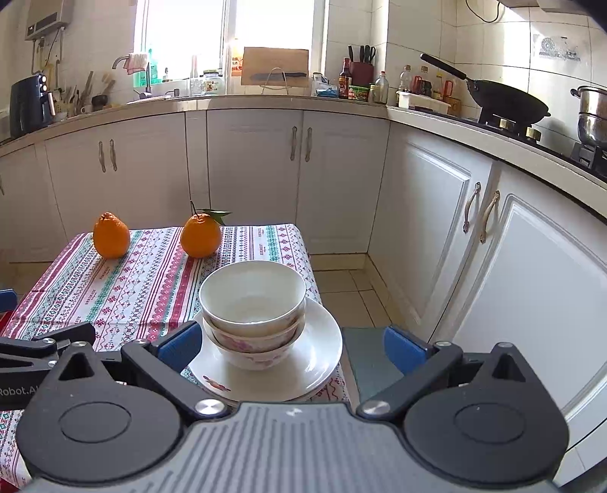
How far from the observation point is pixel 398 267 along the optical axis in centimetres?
111.1

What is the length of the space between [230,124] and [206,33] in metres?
0.853

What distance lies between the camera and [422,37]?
3.346 feet

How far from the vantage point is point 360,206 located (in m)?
1.277

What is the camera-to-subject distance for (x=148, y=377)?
6.3cm

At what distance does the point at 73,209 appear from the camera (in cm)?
106.3

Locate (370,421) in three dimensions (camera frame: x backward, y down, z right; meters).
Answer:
(-0.050, 0.033, 0.016)

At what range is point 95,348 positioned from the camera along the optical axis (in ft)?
1.040

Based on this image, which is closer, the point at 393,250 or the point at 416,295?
the point at 416,295

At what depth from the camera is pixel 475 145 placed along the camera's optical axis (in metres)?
0.545

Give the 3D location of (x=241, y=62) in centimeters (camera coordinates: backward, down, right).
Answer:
(-122.7, -105.8, -27.9)

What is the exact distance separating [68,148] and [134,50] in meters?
0.723

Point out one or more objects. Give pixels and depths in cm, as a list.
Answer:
- floral bowl (252, 350): 25.9 cm
- plain white bowl (252, 294): 31.8 cm
- striped patterned cloth (125, 288): 43.2 cm

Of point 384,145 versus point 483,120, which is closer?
point 483,120

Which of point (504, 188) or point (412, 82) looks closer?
point (504, 188)

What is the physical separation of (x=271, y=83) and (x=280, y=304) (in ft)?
4.459

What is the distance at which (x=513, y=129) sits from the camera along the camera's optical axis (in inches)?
20.96

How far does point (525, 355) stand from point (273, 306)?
592 mm
